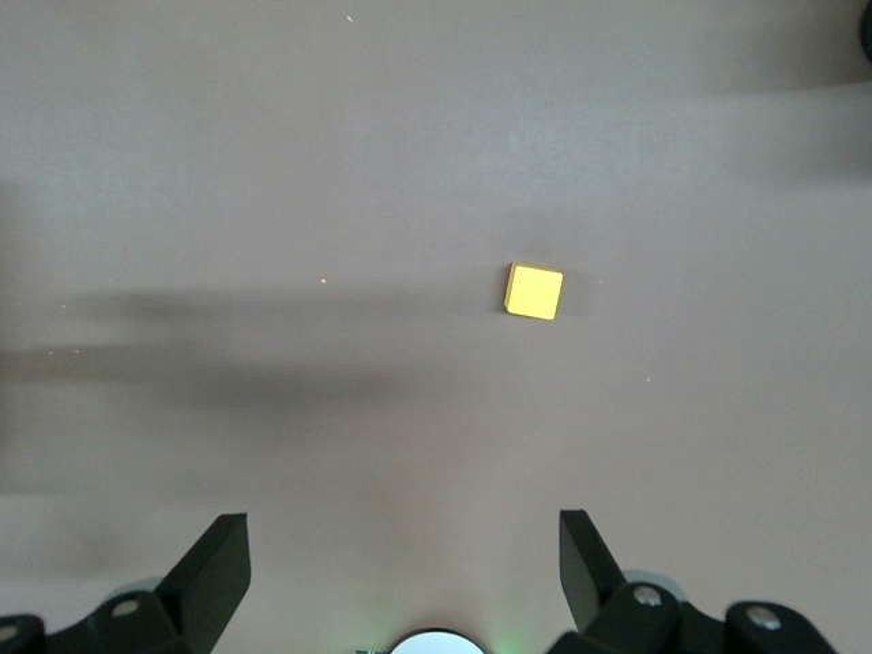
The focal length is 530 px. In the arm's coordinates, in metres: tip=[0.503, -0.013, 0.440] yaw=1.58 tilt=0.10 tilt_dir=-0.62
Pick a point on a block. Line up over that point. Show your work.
Block: pixel (534, 289)
Going straight down, the gripper lands at: (449, 303)
Error right in the image ≈ 0.090 m
Error up in the image ≈ 0.021 m
Image right, in the arm's axes = (cos(yaw), sin(yaw)) = (cos(1.58), sin(1.58)) = (-0.009, 1.000)
Image up, in the arm's axes = (-sin(yaw), cos(yaw)) = (-1.000, -0.009)
Move = error right × image right + error up × image up = 0.090 × (-0.009, 1.000) + 0.021 × (-1.000, -0.009) = (-0.022, 0.090) m
Target = tip + move = (0.503, -0.013) + (-0.022, 0.090) = (0.481, 0.077) m
Distance to move = √((-0.022)² + 0.090²) = 0.093 m
Lined up to begin with (within 0.02 m)? 0.093 ≥ 0.02, so no
